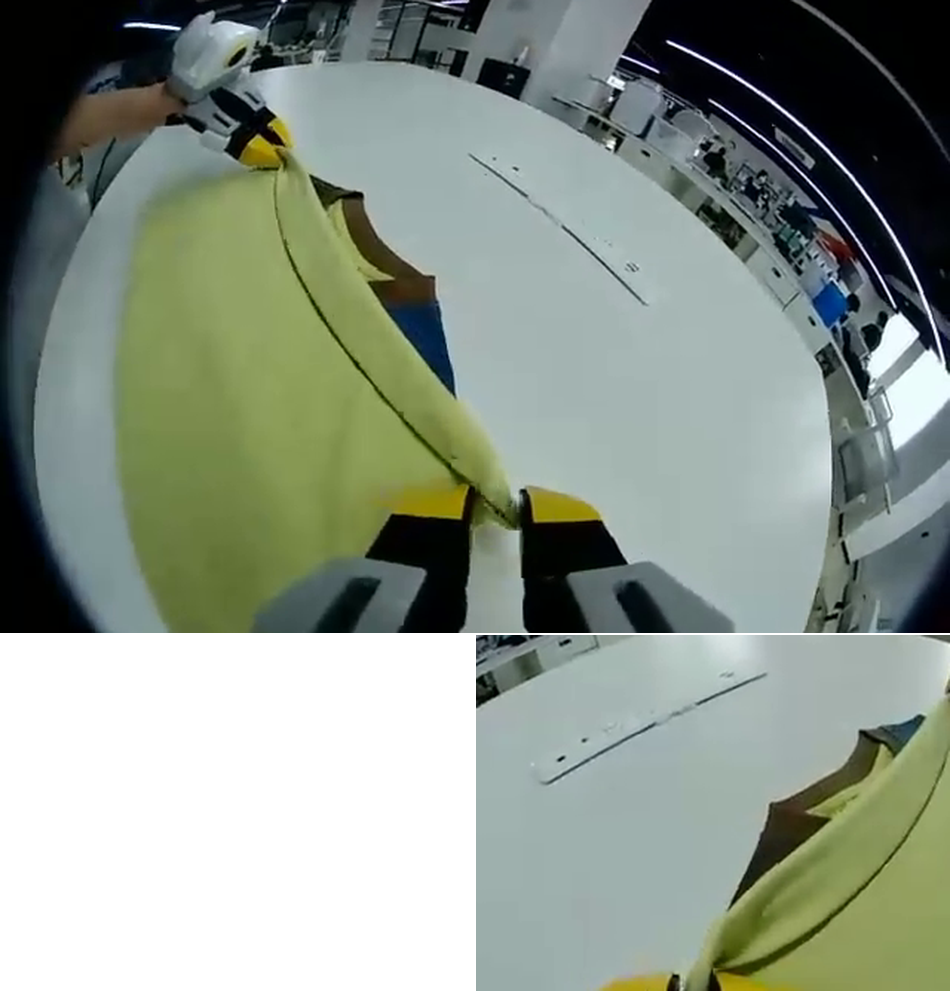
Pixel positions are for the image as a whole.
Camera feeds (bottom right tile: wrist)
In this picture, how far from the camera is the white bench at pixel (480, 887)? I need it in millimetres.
192 millimetres

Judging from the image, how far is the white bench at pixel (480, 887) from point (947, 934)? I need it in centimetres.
27.4 centimetres

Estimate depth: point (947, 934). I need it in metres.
0.118 metres

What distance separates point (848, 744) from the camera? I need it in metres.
0.253 metres

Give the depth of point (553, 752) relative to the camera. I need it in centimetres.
32.7 centimetres

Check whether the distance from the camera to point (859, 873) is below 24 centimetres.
yep

